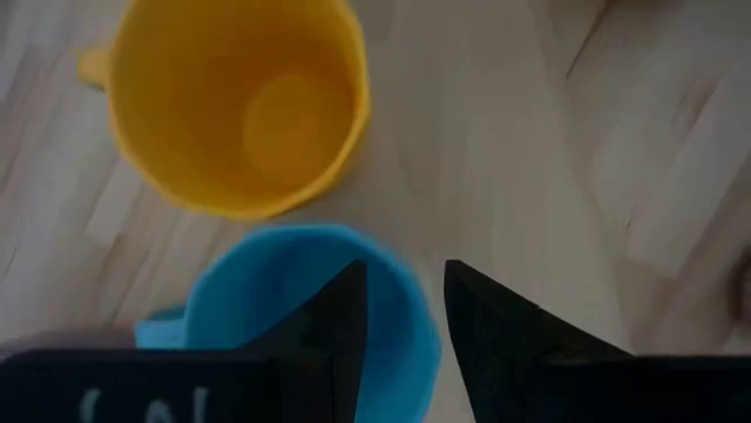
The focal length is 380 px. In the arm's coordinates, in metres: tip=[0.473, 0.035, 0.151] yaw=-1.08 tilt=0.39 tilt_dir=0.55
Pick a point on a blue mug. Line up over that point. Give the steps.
Blue mug: pixel (215, 313)
Where the gripper would land: (401, 256)
Gap right in the picture: about -0.065 m
Gap up in the picture: about -0.013 m
Picture right, in the arm's axes = (cos(yaw), sin(yaw)) = (cos(-1.08), sin(-1.08)) = (0.471, -0.882)
Picture up, in the arm's axes = (-sin(yaw), cos(yaw)) = (0.882, 0.471)
Move = gap right * picture right + gap up * picture up = -0.065 * (0.471, -0.882) + (-0.013) * (0.882, 0.471) = (-0.042, 0.051) m
Target = tip + move = (0.473, 0.035) + (-0.042, 0.051) = (0.431, 0.086) m
Distance to move = sqrt((-0.042)^2 + 0.051^2) = 0.066 m
Lined up already (within 0.02 m)? 0.066 >= 0.02, so no
